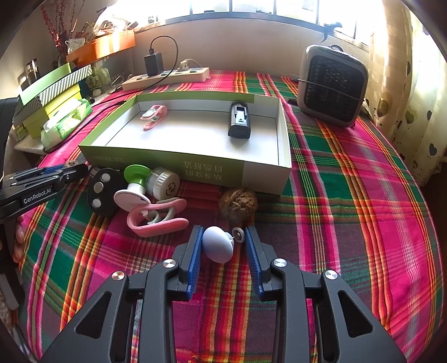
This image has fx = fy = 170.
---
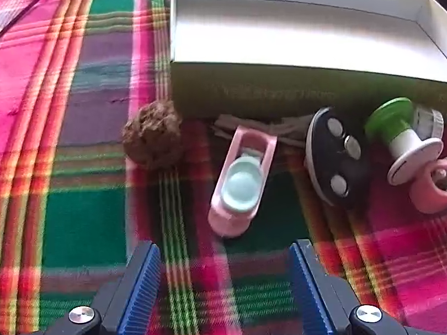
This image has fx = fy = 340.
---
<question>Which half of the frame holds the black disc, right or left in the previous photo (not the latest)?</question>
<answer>left</answer>
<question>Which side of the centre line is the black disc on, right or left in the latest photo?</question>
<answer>right</answer>
